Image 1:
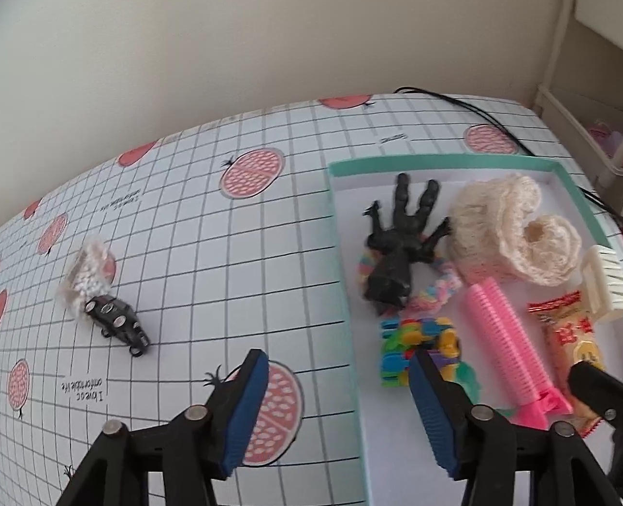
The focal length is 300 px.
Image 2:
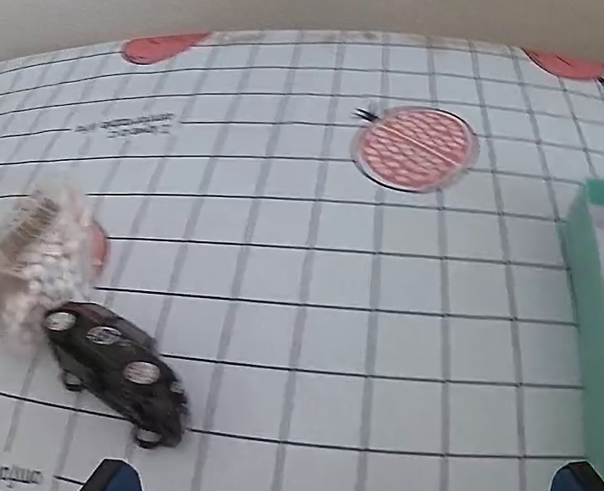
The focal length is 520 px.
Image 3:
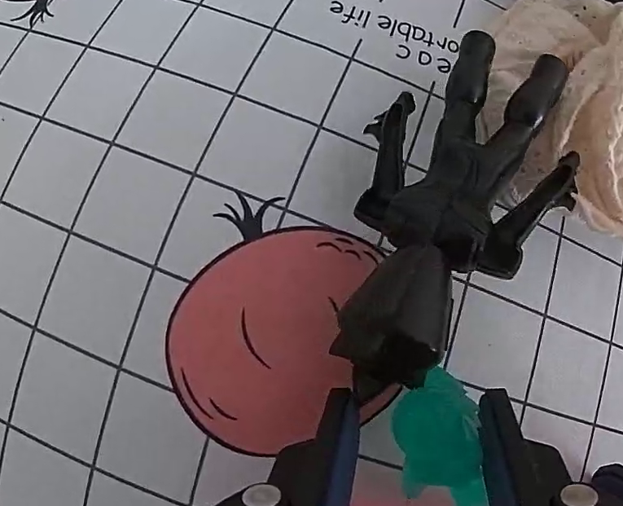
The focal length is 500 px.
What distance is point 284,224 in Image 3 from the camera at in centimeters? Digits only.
14.4
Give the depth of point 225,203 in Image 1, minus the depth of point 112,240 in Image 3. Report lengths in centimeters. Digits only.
12.7
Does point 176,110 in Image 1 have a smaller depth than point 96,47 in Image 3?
no
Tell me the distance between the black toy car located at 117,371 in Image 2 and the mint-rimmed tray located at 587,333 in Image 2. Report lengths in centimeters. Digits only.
17.7
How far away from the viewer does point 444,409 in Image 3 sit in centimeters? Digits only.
10.6
